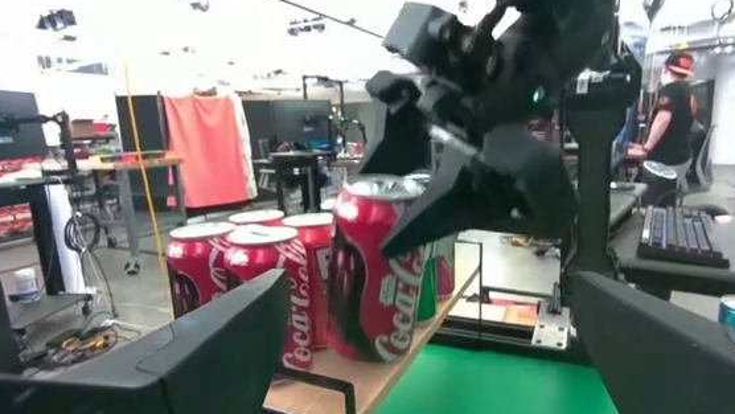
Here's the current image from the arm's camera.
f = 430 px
Query: Can you estimate how far the red Coca-Cola can at (374, 286) is from the spot at (508, 122)? A rough figure will do.
Result: roughly 13cm
Query: What is the depth value of the red Coca-Cola can at (374, 286)? A rough figure will do.
Result: roughly 27cm
Query: I want to know how far the spot at (204, 40) is from the spot at (689, 324). A rough figure will do.
Result: roughly 595cm
Query: Camera distance of the spot at (689, 324)? A rough figure will do.
Result: roughly 7cm
Query: Along the viewing direction, how far away is the spot at (204, 40)? A rough figure will do.
Result: roughly 529cm
Query: Camera-to-spot at (508, 122) range? A rough figure will do.
Result: roughly 26cm
Query: From the camera's point of view, which is nearer: the spot at (280, 412) or the spot at (431, 58)?
Result: the spot at (431, 58)
Query: Range to the spot at (731, 300)? A rough figure will do.
Result: roughly 48cm
